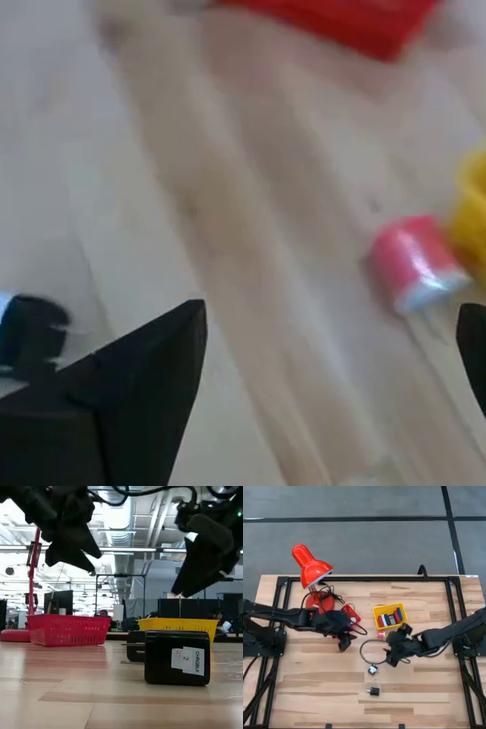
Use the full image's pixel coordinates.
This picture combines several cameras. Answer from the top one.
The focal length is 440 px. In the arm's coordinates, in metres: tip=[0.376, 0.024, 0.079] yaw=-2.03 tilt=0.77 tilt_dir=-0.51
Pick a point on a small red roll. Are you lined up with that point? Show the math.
Small red roll: at (417, 264)
Going straight down, the gripper lands at: (307, 368)
Offset right in the image ≈ 0.044 m
Offset up in the image ≈ 0.039 m
Image right, in the arm's axes = (cos(yaw), sin(yaw)) = (cos(-2.03), sin(-2.03)) = (-0.443, -0.896)
Image up, in the arm's axes = (-sin(yaw), cos(yaw)) = (0.896, -0.443)
Move = offset right × image right + offset up × image up = 0.044 × (-0.443, -0.896) + 0.039 × (0.896, -0.443) = (0.015, -0.057) m
New position = tip + move = (0.376, 0.024) + (0.015, -0.057) = (0.391, -0.033) m
Length of the move = √(0.015² + (-0.057)²) = 0.059 m
Lined up (within 0.02 m)? 0.059 ≥ 0.02, so no
